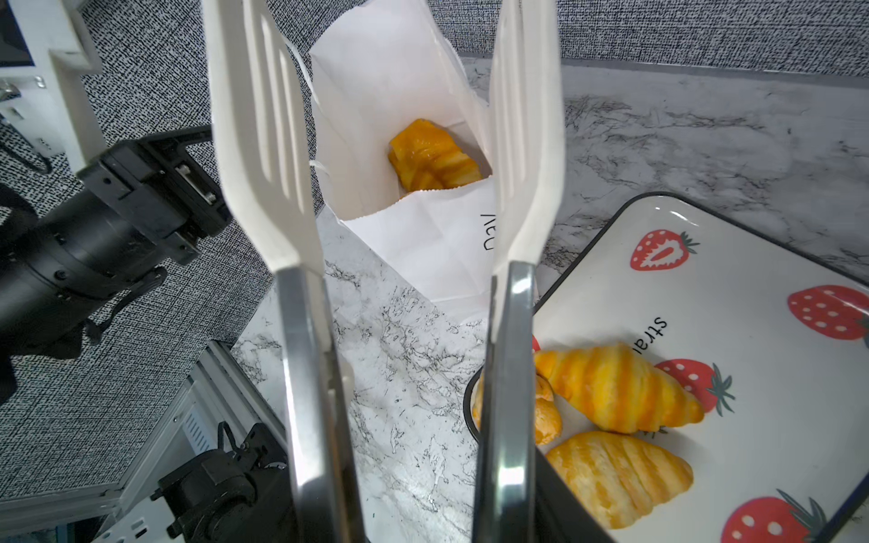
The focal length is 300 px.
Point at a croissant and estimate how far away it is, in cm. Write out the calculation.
Position in the image: (620, 391)
Opposite edges: (593, 422), (640, 356)
Size in the image = sqrt((640 - 593)^2 + (422 - 356)^2) = 81 px
True size ≈ 7.5 cm
Distance from the camera = focal length * true size / size in the image = 300 * 7.5 / 81 = 27.8 cm
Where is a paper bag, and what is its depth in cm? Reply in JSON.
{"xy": [390, 78], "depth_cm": 31.3}
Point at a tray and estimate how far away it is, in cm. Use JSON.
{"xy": [716, 310], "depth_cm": 31.6}
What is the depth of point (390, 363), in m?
0.44
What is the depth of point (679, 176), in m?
0.38
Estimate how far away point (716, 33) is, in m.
0.40
